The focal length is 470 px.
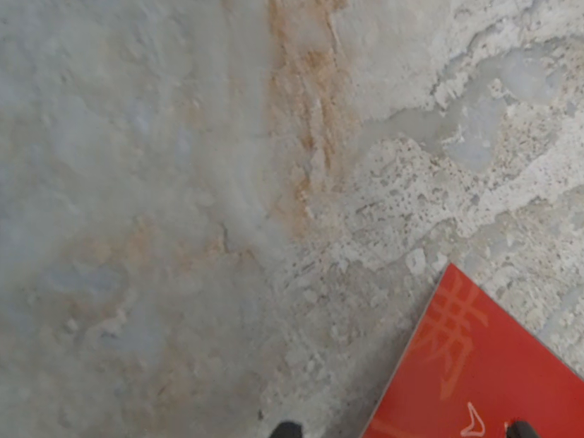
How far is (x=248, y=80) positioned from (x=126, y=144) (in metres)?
0.027

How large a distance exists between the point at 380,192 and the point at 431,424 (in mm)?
56

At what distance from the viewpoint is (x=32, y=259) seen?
102 millimetres

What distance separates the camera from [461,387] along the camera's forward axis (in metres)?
0.121

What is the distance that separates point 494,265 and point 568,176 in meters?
0.036

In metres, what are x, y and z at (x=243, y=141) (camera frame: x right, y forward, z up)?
(-0.009, 0.107, 0.016)

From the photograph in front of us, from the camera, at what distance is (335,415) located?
11.9 cm

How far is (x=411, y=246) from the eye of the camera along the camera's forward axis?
11.8 cm

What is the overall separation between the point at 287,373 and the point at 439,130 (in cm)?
6.6

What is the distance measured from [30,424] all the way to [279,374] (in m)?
0.046

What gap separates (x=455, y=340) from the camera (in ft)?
0.396

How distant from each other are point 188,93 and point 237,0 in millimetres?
21

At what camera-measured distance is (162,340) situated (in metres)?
0.108

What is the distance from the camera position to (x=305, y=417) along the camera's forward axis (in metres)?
0.117

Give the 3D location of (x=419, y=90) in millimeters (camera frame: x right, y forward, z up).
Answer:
(33, 115, 30)

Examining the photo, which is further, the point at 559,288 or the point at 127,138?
the point at 559,288

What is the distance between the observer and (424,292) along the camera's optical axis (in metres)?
0.121

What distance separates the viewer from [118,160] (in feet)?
0.337

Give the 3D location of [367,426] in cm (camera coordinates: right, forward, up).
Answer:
(1.9, 11.6, -4.5)

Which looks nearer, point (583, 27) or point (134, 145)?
point (134, 145)
